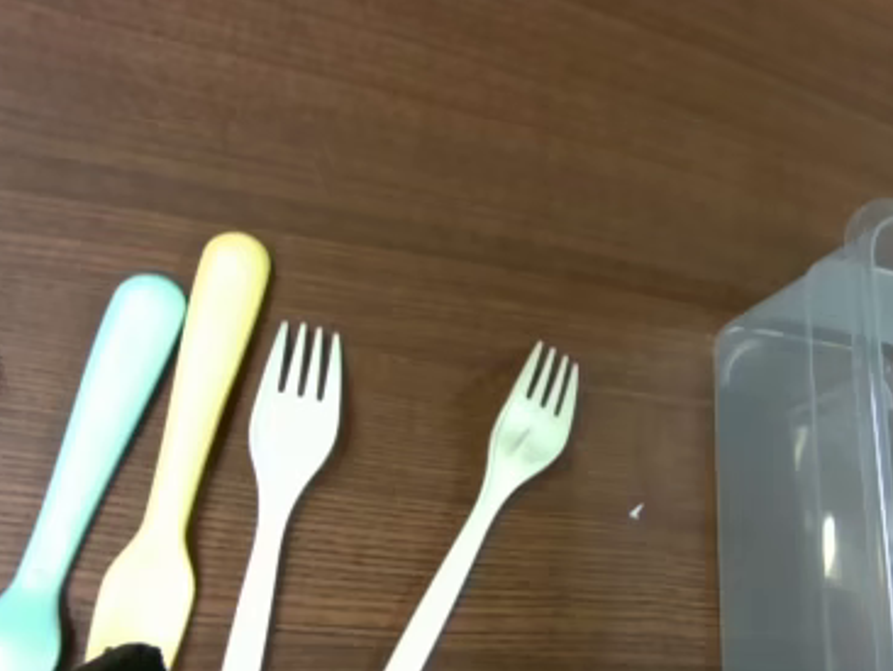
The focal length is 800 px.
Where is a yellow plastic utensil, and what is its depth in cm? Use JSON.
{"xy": [150, 584], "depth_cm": 23.3}
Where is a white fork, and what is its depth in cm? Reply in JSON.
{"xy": [530, 435], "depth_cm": 28.7}
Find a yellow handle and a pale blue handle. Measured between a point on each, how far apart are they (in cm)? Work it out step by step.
Yellow handle: at (233, 272), depth ~ 26.3 cm
Pale blue handle: at (140, 330), depth ~ 24.8 cm
Gap in the image plane ~ 3.1 cm
Depth gap = 26.3 - 24.8 = 1.5 cm
Distance = sqrt(gap in the image plane**2 + depth gap**2) = sqrt(3.1**2 + 1.5**2) = 3.4 cm
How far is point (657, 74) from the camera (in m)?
0.373
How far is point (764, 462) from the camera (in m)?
0.310
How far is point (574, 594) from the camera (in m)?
0.294
